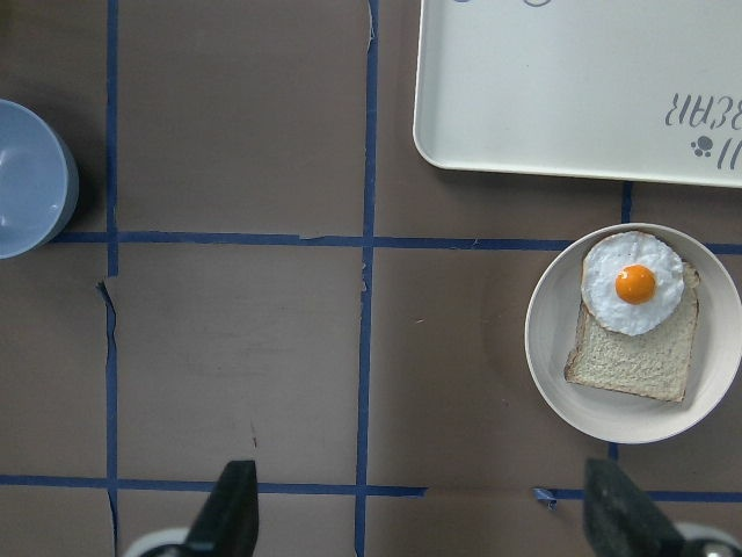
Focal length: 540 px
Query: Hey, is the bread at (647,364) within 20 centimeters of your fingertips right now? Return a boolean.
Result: false
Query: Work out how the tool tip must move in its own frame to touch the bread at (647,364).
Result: 23.8 centimeters to the right; 5.5 centimeters down; 32.7 centimeters forward
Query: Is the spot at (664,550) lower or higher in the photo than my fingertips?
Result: lower
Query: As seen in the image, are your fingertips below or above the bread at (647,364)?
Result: below
